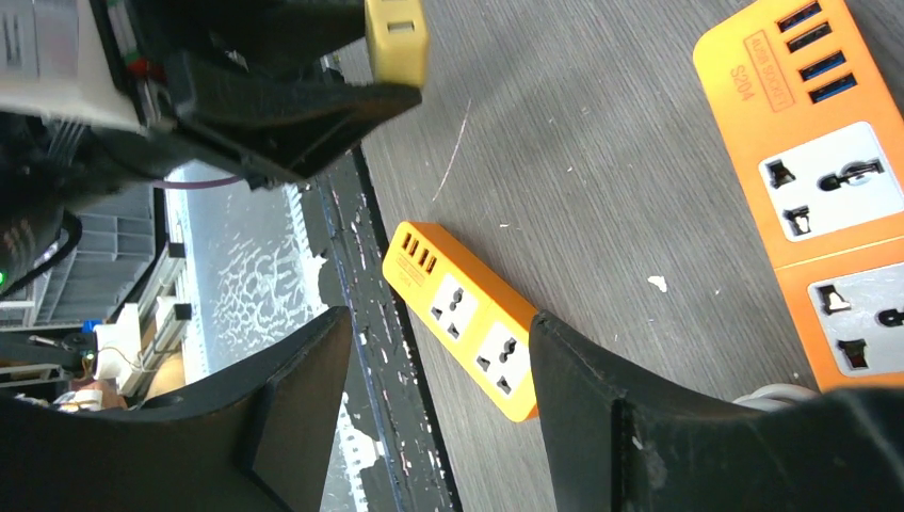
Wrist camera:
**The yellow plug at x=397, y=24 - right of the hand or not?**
no

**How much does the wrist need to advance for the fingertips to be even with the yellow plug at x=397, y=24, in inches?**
about 5.5 inches

